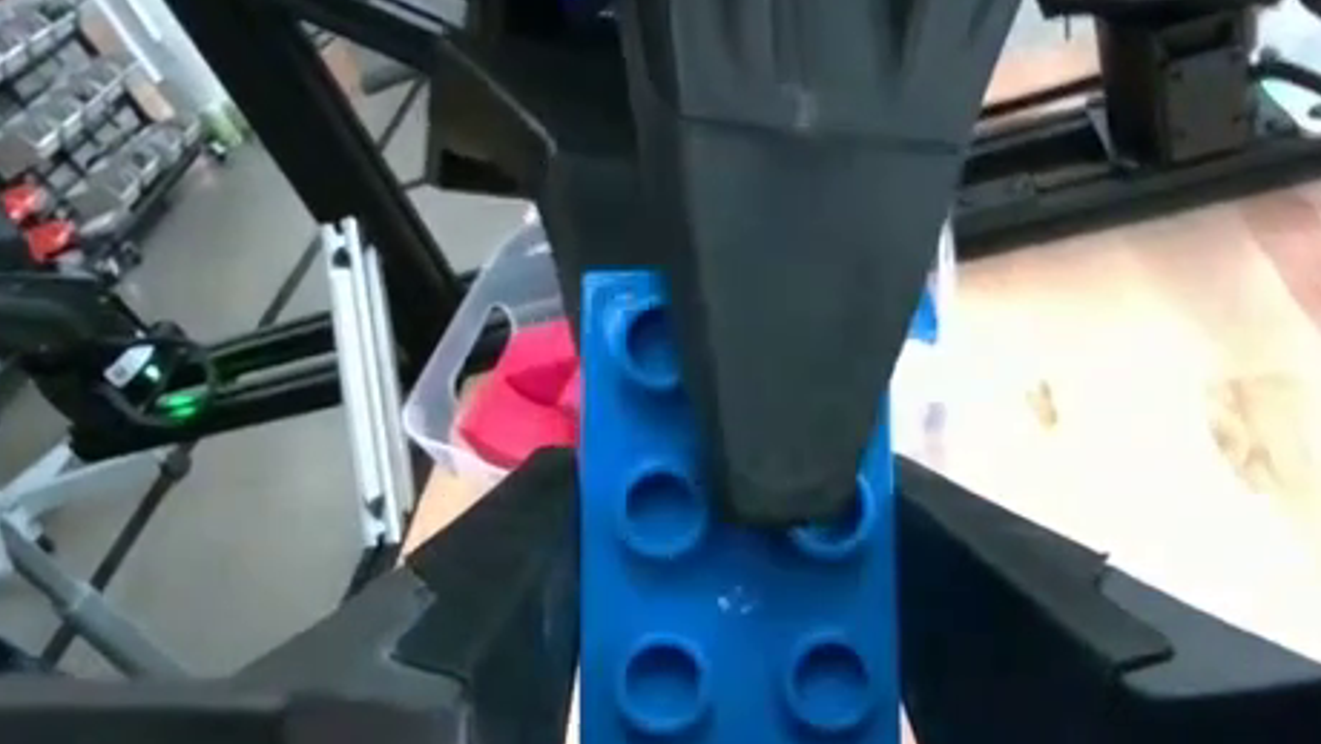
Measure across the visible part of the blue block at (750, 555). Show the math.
True size ≈ 3.0 cm
Edges: (581, 555), (894, 555)
Apparent size = 894 − 581 = 313 px
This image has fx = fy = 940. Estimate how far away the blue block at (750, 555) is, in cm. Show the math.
Distance = focal length × true size / apparent size = 940 × 3.0 / 313 = 9.0 cm
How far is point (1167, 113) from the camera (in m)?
0.374
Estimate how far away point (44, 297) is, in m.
0.516
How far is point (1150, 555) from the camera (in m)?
0.282
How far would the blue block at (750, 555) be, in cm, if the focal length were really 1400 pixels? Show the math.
Distance = focal length × true size / apparent size = 1400 × 3.0 / 313 = 13.4 cm
